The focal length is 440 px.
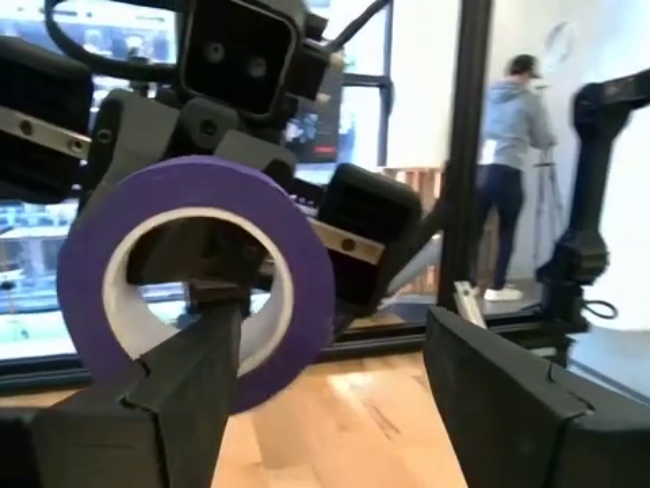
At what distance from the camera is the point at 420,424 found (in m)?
0.52

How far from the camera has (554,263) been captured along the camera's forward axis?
31.10 inches

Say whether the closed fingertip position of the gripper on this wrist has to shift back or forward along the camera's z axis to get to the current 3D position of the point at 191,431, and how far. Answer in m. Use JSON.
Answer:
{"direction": "back", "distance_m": 0.039}

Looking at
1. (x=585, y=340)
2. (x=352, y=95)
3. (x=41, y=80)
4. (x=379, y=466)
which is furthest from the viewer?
(x=352, y=95)

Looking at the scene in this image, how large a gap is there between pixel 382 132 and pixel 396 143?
15.5cm

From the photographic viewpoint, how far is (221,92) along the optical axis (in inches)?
7.52

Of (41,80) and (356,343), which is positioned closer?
(41,80)

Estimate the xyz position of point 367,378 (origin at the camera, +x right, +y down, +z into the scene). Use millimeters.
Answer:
(59, 190, 624)

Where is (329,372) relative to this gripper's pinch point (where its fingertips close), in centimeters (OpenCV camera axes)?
(0.5, 16.5, 52.6)

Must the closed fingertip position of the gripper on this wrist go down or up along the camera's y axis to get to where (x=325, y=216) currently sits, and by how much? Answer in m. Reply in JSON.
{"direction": "up", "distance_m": 0.032}

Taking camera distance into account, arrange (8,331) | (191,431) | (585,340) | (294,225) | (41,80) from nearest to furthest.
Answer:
(191,431), (294,225), (41,80), (8,331), (585,340)

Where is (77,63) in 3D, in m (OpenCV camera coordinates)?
(-0.102, -0.074, 0.172)

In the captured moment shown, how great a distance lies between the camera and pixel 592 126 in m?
0.72

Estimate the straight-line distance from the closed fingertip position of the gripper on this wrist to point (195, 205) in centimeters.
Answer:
4.4

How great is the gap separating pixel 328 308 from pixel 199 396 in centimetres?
4.4

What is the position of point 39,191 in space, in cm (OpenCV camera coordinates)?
(-12.7, -2.3, 18.5)

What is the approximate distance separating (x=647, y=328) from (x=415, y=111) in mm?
2222

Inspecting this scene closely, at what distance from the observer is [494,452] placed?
0.252 feet

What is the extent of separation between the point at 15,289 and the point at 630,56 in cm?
442.2

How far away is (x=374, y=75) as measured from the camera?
11.083 feet

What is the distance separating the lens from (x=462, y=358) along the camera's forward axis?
0.286 feet

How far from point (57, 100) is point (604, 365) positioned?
121.43 inches

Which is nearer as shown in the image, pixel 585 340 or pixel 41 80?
pixel 41 80

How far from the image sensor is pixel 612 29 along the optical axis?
3134 mm

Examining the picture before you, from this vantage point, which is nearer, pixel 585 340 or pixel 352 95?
pixel 585 340

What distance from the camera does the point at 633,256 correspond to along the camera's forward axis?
10.284 ft

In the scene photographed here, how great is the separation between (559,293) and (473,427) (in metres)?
0.81
